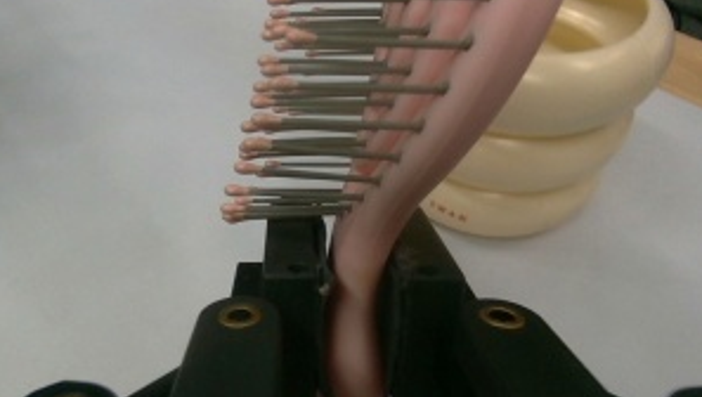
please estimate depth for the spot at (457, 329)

I'd say 7.5cm.

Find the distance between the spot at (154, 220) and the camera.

Somewhere near 25.4cm.

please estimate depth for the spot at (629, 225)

25.8cm, roughly.

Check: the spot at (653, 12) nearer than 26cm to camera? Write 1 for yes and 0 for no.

1

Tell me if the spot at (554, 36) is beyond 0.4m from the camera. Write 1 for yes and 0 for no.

0

